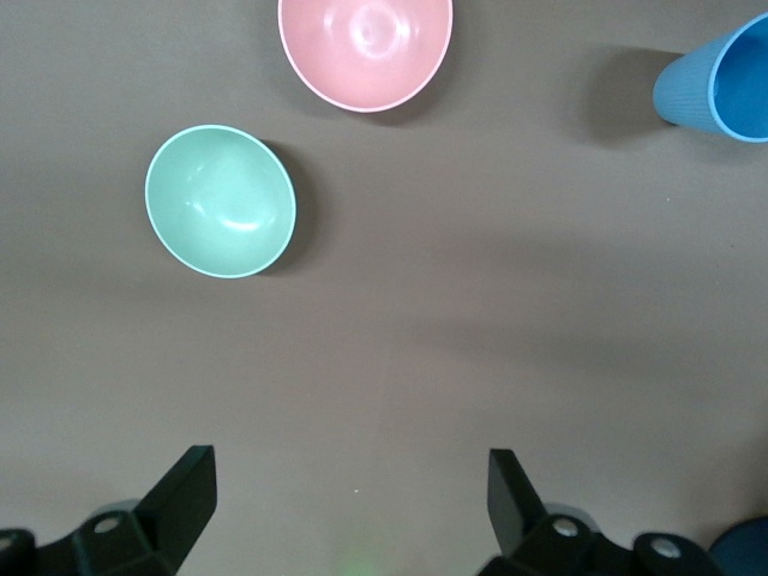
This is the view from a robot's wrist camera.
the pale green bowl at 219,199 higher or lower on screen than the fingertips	higher
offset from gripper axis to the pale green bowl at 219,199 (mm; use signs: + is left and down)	(+150, -113)
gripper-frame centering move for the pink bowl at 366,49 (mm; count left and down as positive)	(+5, -240)
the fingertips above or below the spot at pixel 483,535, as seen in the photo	above
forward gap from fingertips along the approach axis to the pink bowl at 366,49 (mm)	270
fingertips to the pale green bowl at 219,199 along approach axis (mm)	305
